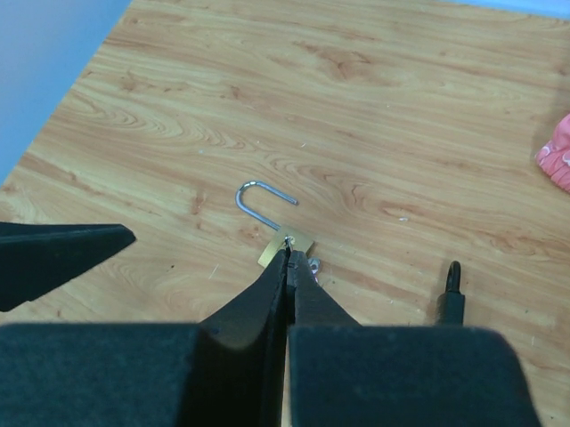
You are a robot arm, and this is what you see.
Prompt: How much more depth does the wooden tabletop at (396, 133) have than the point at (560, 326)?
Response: About 120 mm

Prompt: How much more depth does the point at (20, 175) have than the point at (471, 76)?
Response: About 109 mm

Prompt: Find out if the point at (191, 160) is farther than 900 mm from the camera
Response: No

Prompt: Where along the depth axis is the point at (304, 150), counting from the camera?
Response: About 511 mm

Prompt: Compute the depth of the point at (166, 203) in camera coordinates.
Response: About 528 mm

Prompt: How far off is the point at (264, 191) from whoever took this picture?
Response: About 501 mm

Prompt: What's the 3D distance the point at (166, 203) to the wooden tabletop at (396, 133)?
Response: About 321 mm

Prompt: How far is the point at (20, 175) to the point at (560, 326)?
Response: About 743 mm

